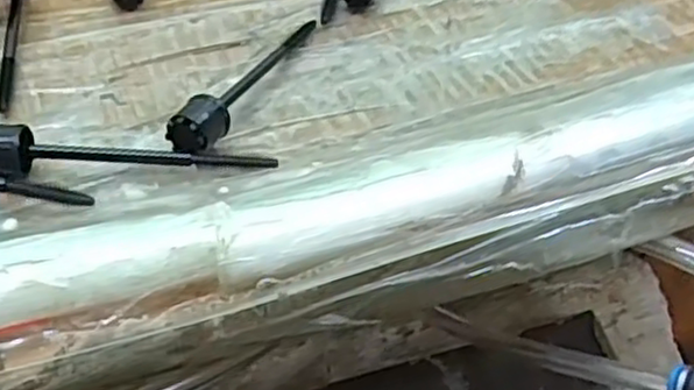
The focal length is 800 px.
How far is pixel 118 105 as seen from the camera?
26.7 cm

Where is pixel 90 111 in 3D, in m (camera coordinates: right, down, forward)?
(-0.085, -0.028, 0.263)

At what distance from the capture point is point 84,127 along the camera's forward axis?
10.08 inches

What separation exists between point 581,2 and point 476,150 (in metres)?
0.127

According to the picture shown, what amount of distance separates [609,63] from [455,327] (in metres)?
0.113

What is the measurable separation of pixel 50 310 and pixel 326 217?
0.072 m

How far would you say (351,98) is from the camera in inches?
10.94

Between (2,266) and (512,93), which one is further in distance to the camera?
(512,93)

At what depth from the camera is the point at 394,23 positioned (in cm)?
31.2

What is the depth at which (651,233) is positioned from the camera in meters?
0.254

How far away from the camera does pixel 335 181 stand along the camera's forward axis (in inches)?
8.81

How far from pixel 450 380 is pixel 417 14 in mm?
141

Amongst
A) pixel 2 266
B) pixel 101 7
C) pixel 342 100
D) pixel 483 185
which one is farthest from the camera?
pixel 101 7

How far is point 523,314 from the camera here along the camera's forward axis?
32.6cm

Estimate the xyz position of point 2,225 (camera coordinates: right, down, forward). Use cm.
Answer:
(-9.5, 0.8, 21.9)

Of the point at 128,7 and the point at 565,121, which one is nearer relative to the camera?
the point at 565,121

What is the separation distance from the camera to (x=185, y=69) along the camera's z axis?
0.284 meters

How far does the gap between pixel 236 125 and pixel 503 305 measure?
13.5 centimetres

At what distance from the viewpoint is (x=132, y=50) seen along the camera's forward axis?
0.945 feet

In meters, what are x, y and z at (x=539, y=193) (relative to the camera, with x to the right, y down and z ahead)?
(0.056, 0.000, 0.235)

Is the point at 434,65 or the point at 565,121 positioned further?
the point at 434,65

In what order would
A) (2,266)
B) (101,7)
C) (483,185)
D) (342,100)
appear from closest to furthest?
1. (2,266)
2. (483,185)
3. (342,100)
4. (101,7)

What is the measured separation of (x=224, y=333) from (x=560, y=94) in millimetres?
145
